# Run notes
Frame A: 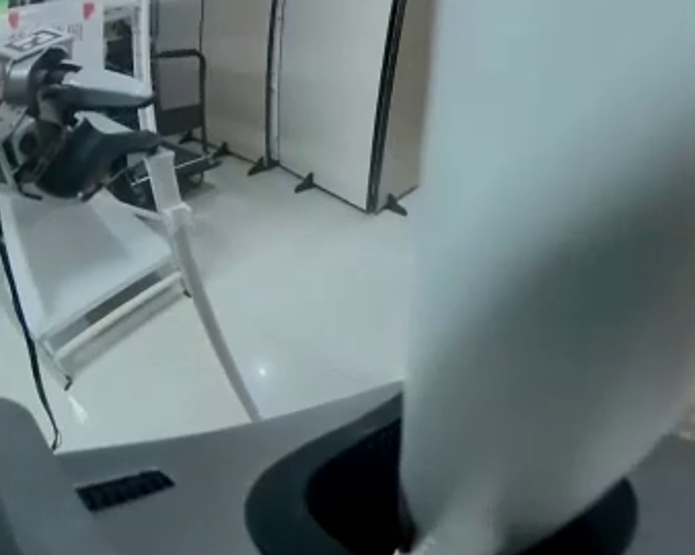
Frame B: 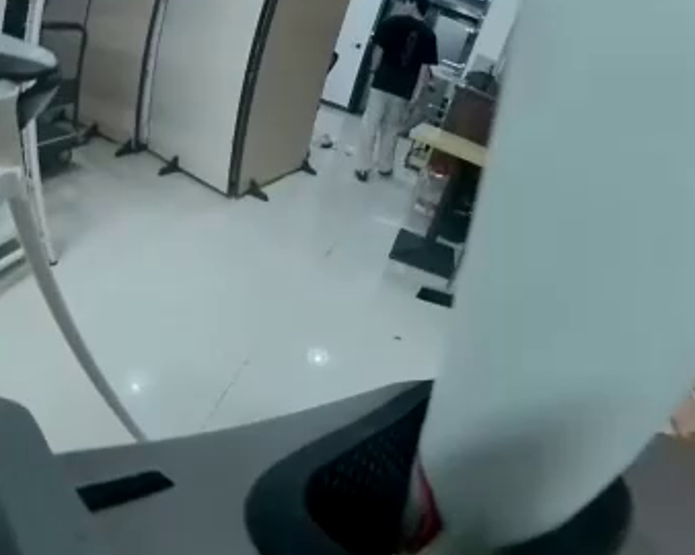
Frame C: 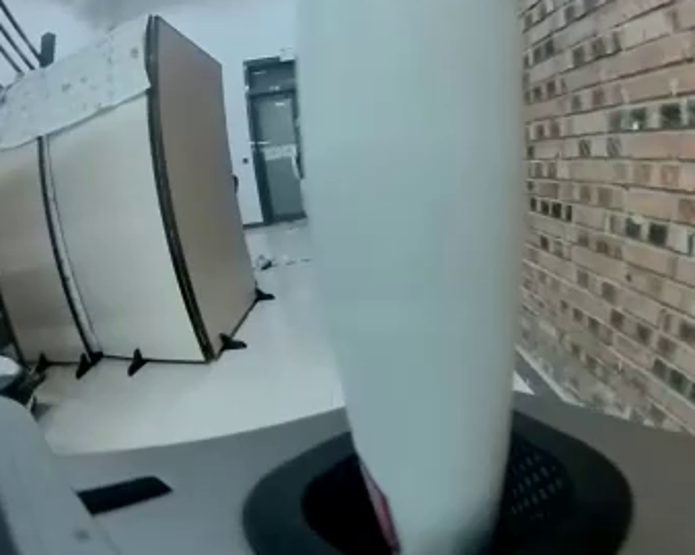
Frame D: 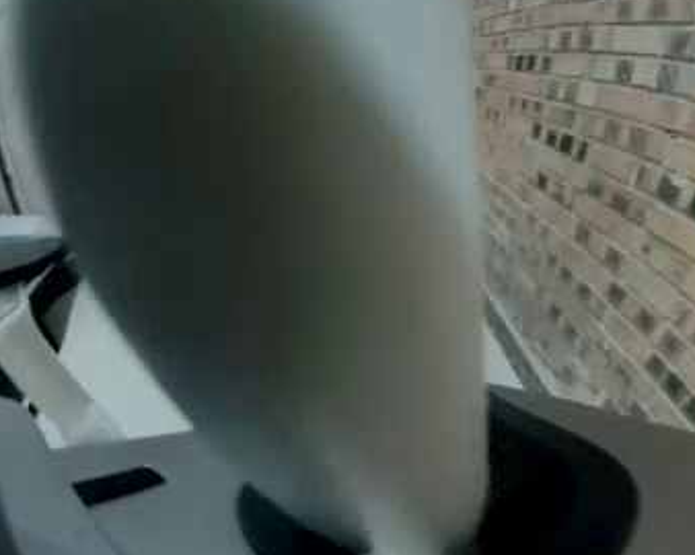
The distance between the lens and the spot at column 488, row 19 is seventy-five centimetres.
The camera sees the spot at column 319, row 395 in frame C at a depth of one hundred forty centimetres.
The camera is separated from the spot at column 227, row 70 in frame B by one hundred forty-eight centimetres.
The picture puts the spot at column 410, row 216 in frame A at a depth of one hundred eighty-two centimetres.
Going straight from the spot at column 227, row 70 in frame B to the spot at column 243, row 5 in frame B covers thirty-five centimetres.
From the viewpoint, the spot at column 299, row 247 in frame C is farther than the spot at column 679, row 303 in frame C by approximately three hundred seventy-six centimetres.
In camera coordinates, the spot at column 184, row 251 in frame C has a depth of one hundred sixty-two centimetres.
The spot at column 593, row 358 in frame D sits fifty-six centimetres from the camera.
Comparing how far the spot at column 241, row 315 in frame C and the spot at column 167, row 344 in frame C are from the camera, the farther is the spot at column 241, row 315 in frame C.
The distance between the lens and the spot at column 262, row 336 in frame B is one hundred seventeen centimetres.
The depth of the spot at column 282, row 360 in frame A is one hundred seven centimetres.
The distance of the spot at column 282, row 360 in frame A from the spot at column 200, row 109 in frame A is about one hundred fifty centimetres.
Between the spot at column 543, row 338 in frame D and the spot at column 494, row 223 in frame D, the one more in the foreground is the spot at column 543, row 338 in frame D.
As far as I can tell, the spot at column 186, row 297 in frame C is one hundred sixty-five centimetres from the camera.
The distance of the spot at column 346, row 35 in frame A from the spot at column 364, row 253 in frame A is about one hundred twelve centimetres.
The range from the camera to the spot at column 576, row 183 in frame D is fifty-three centimetres.
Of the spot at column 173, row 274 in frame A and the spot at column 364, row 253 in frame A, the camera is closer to the spot at column 173, row 274 in frame A.
